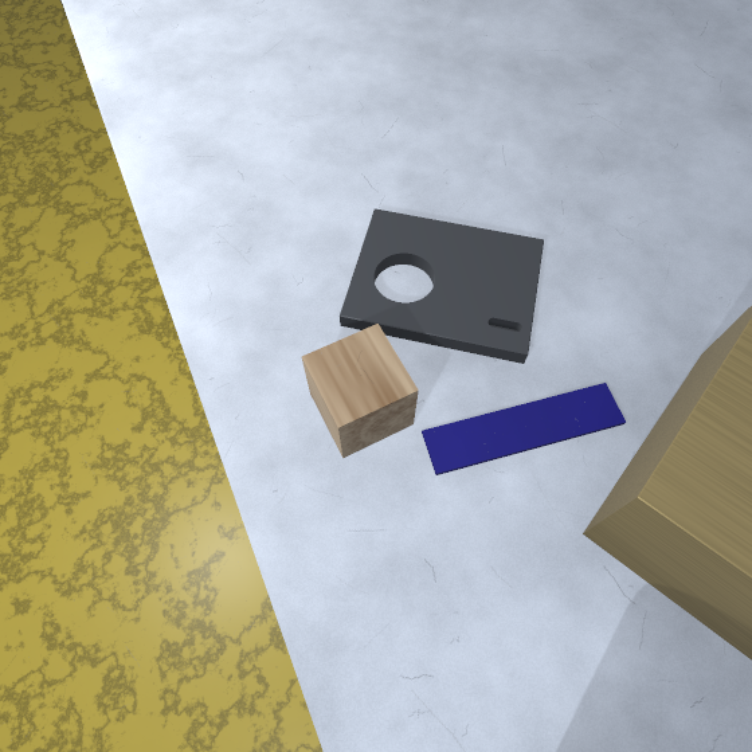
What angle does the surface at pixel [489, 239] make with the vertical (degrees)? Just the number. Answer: 90
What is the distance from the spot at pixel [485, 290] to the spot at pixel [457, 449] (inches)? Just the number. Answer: 3.7
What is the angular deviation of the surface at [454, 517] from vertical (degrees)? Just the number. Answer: 90
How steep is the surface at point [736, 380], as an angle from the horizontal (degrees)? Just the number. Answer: 0
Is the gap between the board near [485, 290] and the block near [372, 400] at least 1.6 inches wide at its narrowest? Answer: No.
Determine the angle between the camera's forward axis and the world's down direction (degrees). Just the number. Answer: 27
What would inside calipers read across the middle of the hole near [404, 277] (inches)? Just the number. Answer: 1.4
